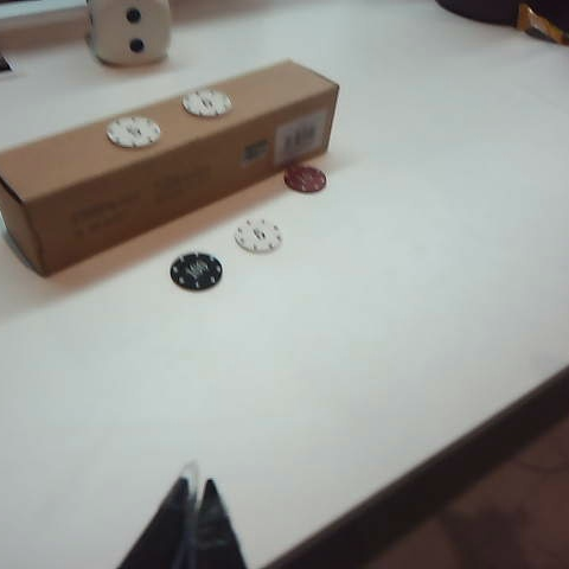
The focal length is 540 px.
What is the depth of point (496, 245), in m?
0.442
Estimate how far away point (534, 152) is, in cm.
54.5
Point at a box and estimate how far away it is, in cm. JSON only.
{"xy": [76, 195], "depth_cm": 36.2}
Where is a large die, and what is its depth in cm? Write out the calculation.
Pixel: (129, 29)
Endpoints: (90, 32), (170, 32)
Size in the image = 170 - 90 = 80 px
Actual size: about 8.6 cm
Distance from the camera = focal length * actual size / size in the image = 540 * 8.6 / 80 = 58.0 cm
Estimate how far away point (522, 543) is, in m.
1.021
